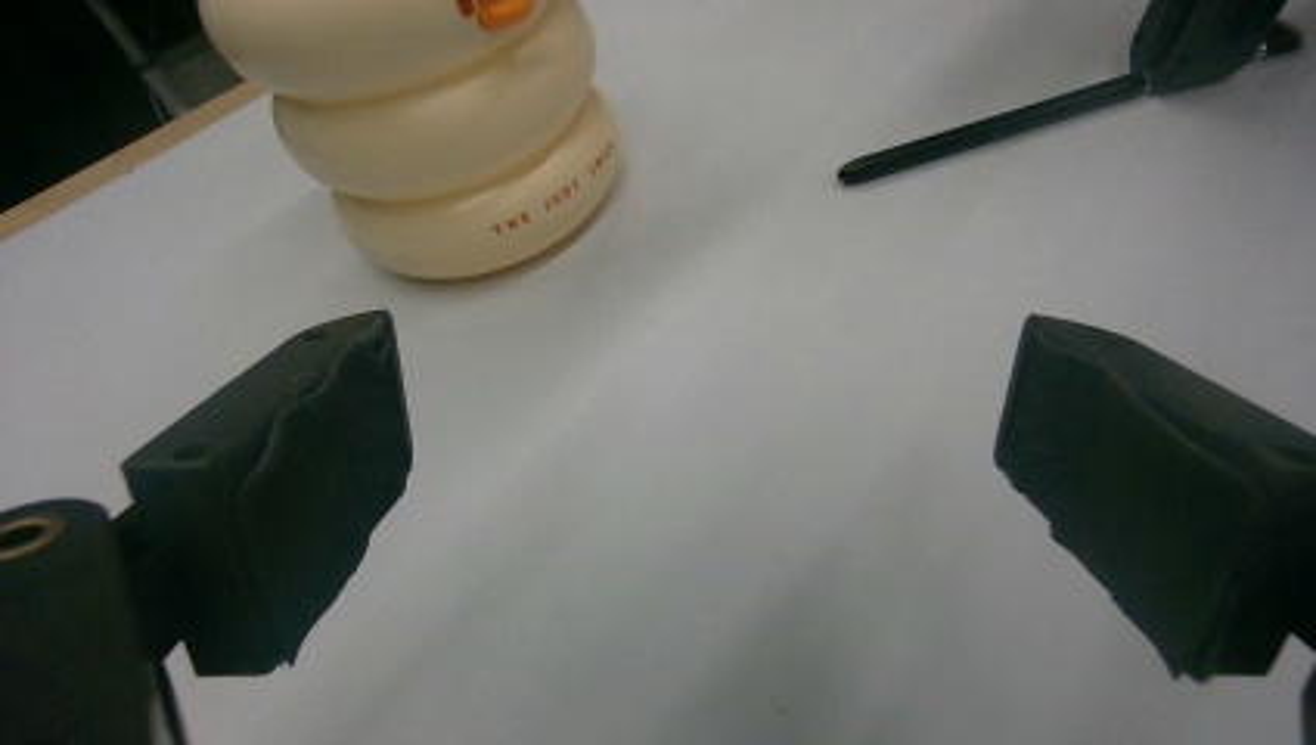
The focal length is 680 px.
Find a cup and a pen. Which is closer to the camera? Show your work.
Cup: at (451, 141), depth ~ 18.3 cm
Pen: at (994, 131), depth ~ 21.6 cm
Depths: 18.3 < 21.6
Closer: cup
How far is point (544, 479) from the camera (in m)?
0.167
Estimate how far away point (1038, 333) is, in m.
0.085
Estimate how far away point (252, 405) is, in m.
0.071
